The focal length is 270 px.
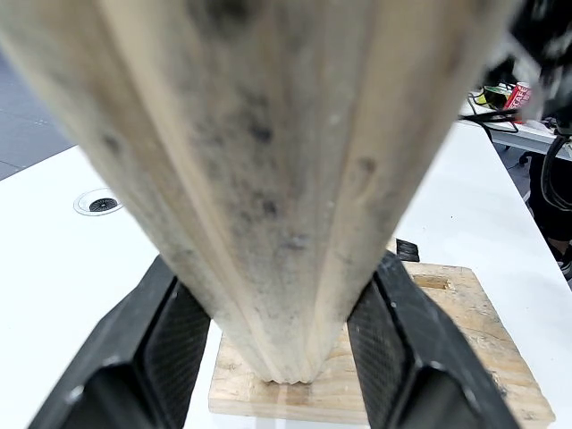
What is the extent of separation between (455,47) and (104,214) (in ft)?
1.09

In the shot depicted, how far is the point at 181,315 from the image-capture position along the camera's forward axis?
0.06m

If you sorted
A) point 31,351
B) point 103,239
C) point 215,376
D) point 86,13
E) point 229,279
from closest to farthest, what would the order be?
1. point 86,13
2. point 229,279
3. point 215,376
4. point 31,351
5. point 103,239

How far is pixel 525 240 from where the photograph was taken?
0.36m

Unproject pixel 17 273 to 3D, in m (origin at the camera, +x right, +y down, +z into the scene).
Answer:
(-0.224, 0.037, 0.225)

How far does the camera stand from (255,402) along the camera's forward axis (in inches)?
5.07

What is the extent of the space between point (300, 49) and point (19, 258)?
0.31 meters

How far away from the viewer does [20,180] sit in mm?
300

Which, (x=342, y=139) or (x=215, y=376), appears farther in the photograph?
(x=215, y=376)

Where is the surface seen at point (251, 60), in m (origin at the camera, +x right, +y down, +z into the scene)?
(-0.004, -0.018, 0.030)

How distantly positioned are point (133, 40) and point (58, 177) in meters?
0.38

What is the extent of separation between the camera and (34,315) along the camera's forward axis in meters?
0.20

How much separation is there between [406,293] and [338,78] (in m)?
0.05

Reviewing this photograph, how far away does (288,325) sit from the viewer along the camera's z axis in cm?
7.2

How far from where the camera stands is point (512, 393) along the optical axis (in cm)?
15.6

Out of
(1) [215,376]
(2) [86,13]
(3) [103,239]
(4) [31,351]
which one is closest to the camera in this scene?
(2) [86,13]

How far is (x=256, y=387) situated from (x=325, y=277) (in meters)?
0.10

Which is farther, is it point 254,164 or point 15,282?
point 15,282

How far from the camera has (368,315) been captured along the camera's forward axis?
0.06m

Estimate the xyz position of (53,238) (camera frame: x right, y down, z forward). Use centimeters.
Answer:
(-21.8, 0.9, 25.5)

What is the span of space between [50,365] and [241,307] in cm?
19.9

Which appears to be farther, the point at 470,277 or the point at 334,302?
the point at 470,277

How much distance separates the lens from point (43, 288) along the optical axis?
0.22 meters
